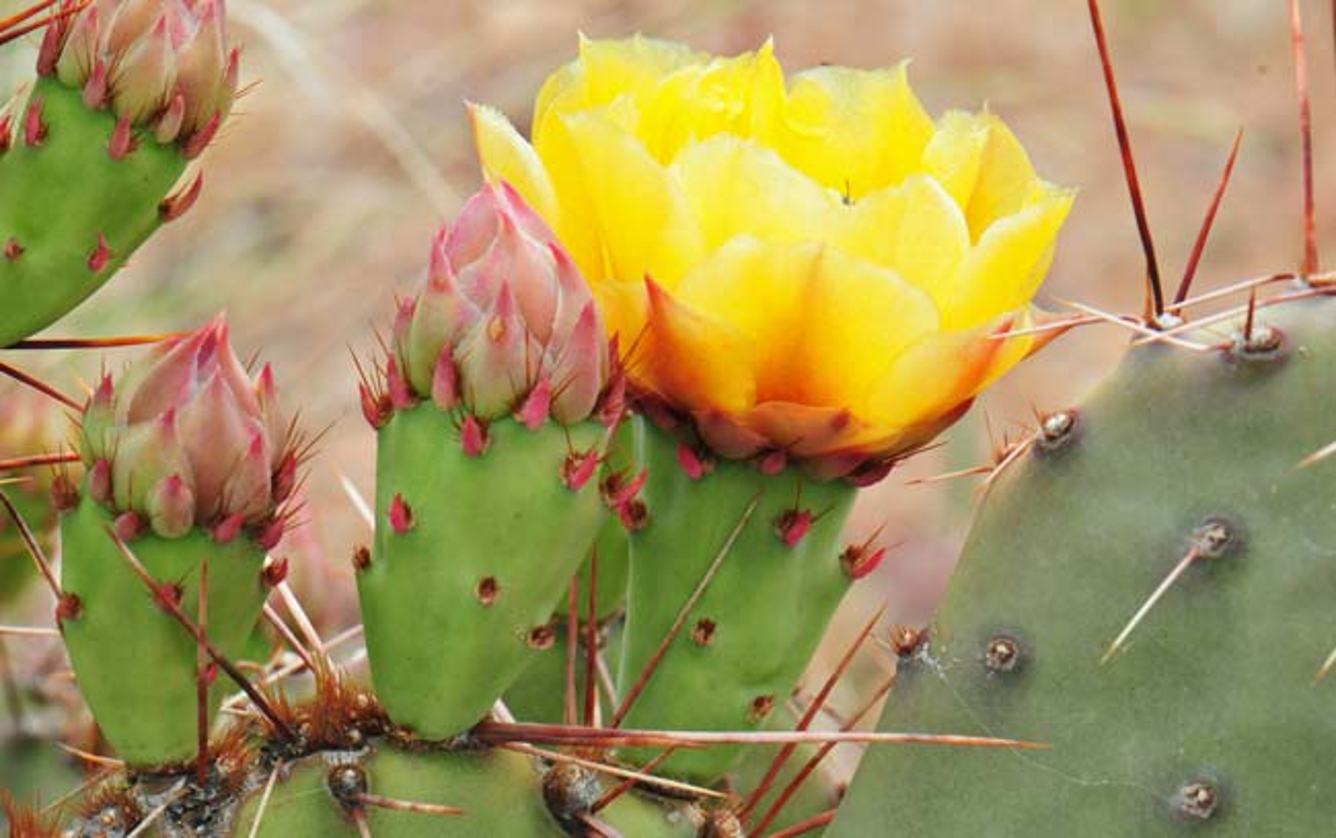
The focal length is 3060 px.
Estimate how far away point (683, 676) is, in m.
0.365
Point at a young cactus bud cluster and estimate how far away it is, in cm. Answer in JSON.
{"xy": [481, 467], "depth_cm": 32.5}
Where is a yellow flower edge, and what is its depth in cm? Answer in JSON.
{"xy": [788, 243], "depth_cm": 33.0}
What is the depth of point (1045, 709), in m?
0.351
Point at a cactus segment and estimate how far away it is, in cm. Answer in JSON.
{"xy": [734, 602], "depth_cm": 36.1}
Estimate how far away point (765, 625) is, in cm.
36.3
